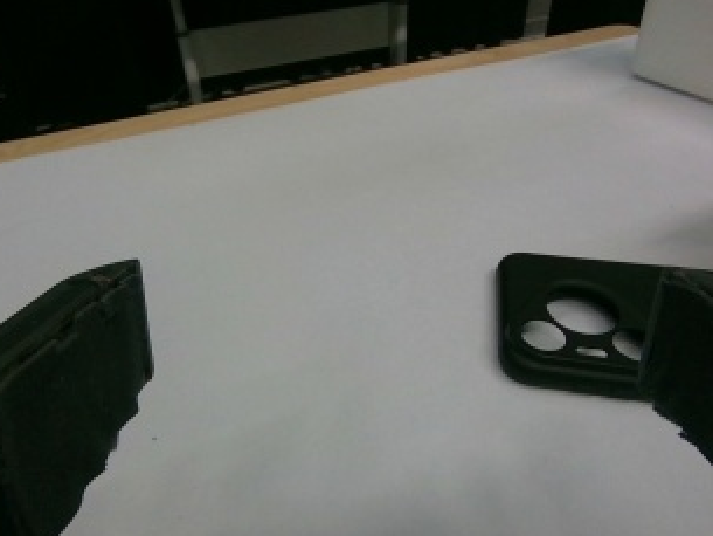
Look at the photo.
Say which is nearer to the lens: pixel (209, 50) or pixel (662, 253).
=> Pixel (662, 253), I think.
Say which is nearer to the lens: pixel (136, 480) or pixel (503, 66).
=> Pixel (136, 480), I think.
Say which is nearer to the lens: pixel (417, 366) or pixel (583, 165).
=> Pixel (417, 366), I think.
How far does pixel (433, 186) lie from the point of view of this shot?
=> Maybe 32.5cm.
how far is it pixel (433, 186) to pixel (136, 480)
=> Somewhere around 23.3cm.
